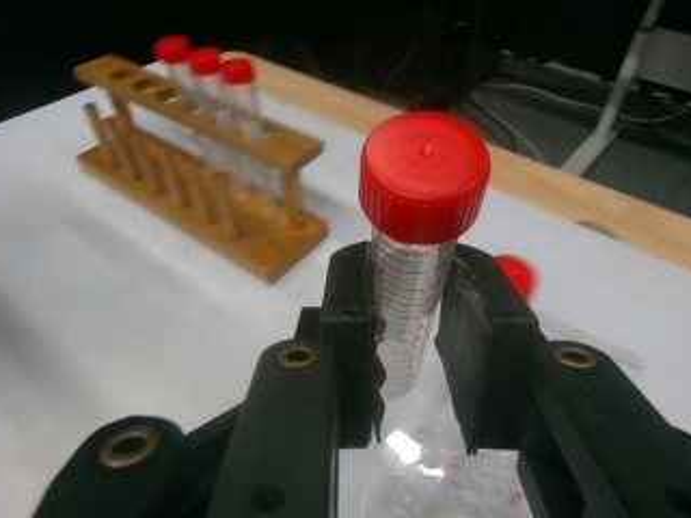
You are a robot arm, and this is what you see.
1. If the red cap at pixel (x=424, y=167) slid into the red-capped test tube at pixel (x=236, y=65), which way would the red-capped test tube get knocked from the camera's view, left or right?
left
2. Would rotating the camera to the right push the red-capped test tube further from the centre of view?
yes
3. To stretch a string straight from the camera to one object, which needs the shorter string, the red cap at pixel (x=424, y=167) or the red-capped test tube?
the red cap
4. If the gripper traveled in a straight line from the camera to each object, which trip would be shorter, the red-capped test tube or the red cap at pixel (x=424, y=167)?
the red cap
